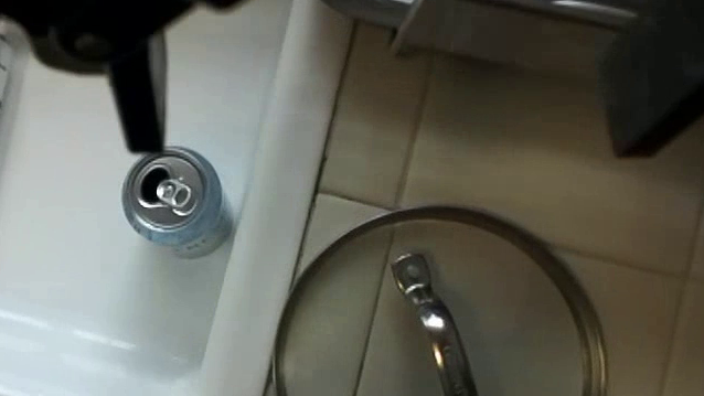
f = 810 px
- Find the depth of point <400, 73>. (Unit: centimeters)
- 35.7 centimeters.
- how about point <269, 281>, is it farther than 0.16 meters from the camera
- Yes.
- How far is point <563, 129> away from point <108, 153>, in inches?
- 8.1 inches.
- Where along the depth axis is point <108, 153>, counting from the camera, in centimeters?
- 37.9 centimeters.
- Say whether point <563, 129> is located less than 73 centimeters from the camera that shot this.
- Yes.
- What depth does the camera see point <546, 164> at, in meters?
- 0.365 meters.
